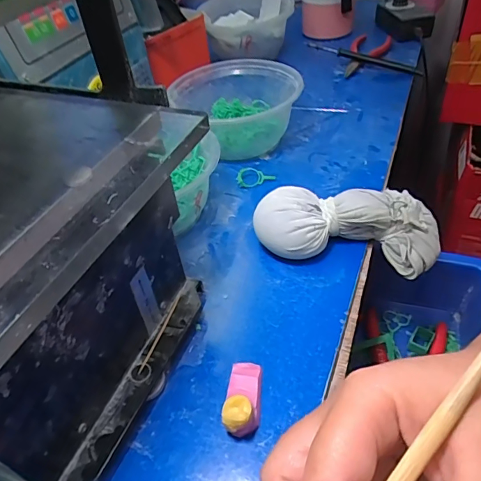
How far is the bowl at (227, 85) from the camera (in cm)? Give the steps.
Endpoints: (167, 91), (302, 91)
True span ≈ 14.4 cm
Span in the image = 302 - 167 = 135 px
Focal length ≈ 420 px
Depth = focal length * true span / span in the image = 420 * 14.4 / 135 = 44.8 cm
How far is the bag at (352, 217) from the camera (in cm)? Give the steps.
Endpoints: (254, 209), (440, 241)
True span ≈ 14.4 cm
Span in the image = sqrt((440 - 254)^2 + (241 - 209)^2) = 189 px
Depth = focal length * true span / span in the image = 420 * 14.4 / 189 = 32.0 cm
